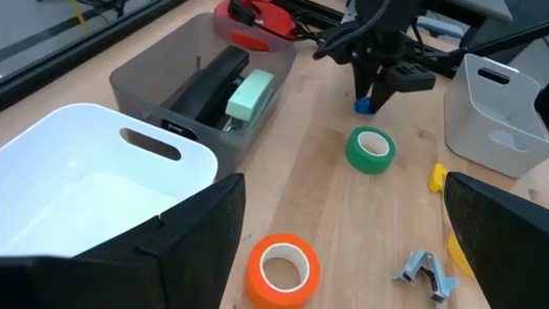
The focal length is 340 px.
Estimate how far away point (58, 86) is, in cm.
38.6
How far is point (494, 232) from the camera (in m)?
0.08
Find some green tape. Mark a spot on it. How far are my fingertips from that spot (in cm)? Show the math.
Where the fingertips would meet: pixel (343, 184), depth ≈ 11.0 cm
Green tape: pixel (370, 147), depth ≈ 43.3 cm
Ahead = object depth − fingertip depth = 43.3 − 11.0 = 32.3 cm
Right of the fingertips ≈ 6.5 cm
Down from the fingertips ≈ 0.9 cm
Straight-line distance = √(ahead² + right² + down²) = √(32.3² + 6.5² + 0.9²) = 33.0 cm
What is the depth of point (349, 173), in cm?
41.4
